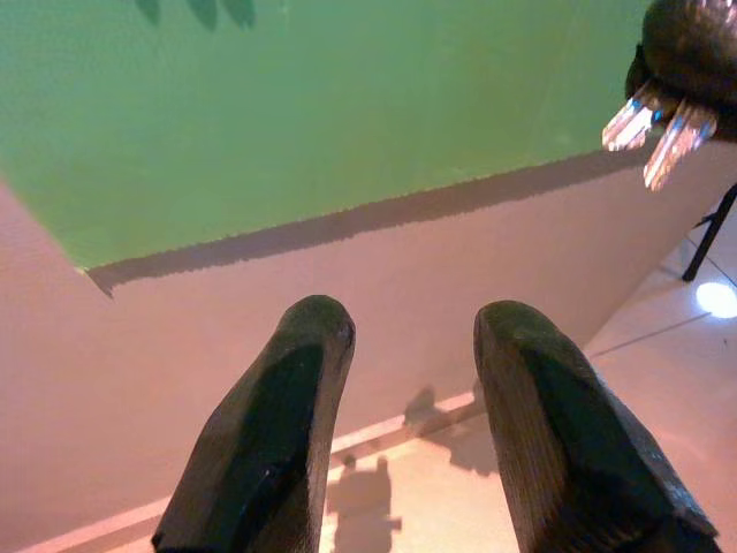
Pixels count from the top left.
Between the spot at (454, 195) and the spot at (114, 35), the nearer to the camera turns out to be the spot at (114, 35).
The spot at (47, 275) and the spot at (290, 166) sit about 151 mm from each other.
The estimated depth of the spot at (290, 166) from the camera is 258 mm.
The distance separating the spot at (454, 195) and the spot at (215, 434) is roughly 307 mm.
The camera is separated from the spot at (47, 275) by 264 mm.
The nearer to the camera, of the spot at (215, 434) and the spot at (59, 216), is the spot at (215, 434).
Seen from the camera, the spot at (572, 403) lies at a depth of 65 mm.
